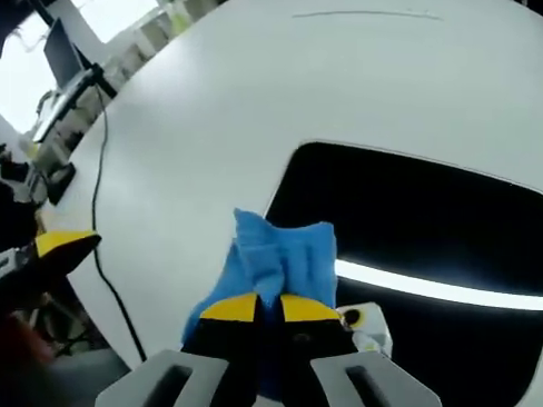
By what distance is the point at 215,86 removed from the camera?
28.8 cm

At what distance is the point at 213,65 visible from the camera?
1.090 ft

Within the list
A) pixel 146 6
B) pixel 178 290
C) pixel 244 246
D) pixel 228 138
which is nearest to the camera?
pixel 244 246

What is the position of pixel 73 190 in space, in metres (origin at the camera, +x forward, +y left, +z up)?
(0.314, 0.357, 0.017)

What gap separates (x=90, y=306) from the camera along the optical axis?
180 mm

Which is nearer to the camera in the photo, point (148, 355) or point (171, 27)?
point (148, 355)

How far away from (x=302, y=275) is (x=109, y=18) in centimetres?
517.8

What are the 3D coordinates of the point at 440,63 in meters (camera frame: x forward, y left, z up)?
(0.182, -0.199, 0.155)

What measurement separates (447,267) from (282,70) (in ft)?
0.87

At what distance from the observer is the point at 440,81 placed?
17.1cm

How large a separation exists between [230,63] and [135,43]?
4.78 m

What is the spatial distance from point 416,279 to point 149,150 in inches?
11.98

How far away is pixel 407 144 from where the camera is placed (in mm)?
155

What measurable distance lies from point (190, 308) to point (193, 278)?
23mm

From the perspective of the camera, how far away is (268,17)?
0.39 m

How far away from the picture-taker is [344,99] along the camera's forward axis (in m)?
0.20

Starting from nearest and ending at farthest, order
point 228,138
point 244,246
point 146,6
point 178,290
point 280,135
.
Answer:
1. point 244,246
2. point 178,290
3. point 280,135
4. point 228,138
5. point 146,6

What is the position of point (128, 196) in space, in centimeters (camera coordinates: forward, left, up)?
(23.7, 16.5, 0.6)

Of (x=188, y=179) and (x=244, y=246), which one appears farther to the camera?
(x=188, y=179)

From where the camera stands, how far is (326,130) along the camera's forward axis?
0.19 metres

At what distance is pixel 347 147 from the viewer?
16.6cm

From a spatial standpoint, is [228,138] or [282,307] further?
[228,138]
